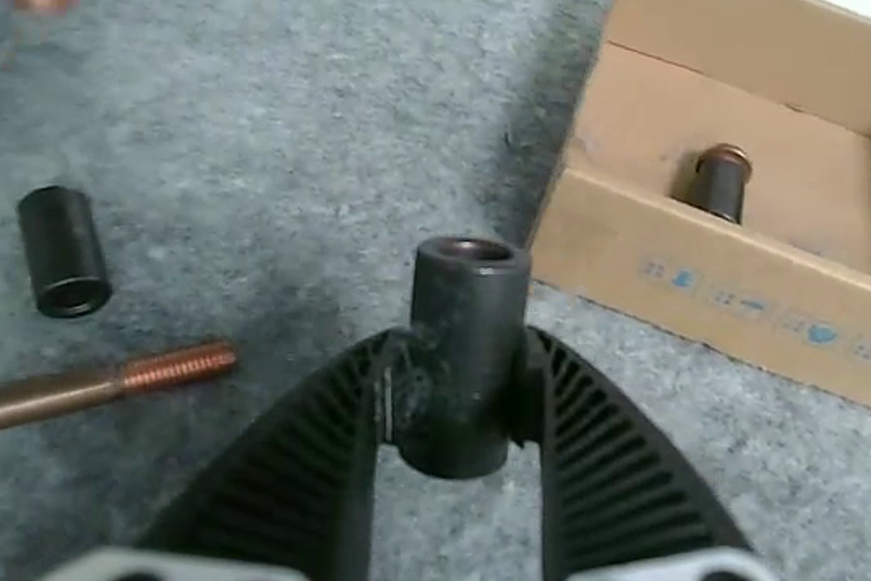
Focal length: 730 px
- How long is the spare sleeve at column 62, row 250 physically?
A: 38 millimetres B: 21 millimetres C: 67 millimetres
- A
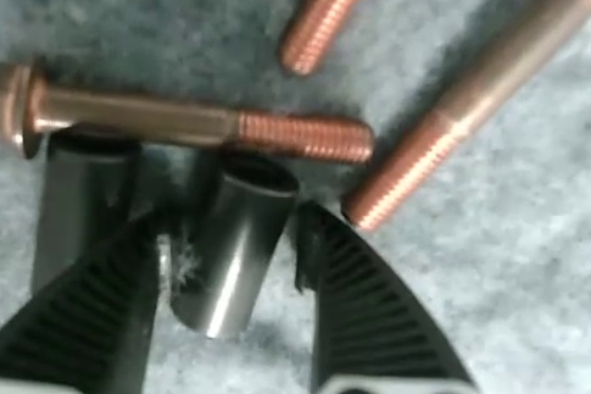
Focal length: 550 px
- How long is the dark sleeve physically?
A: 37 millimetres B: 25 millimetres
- A
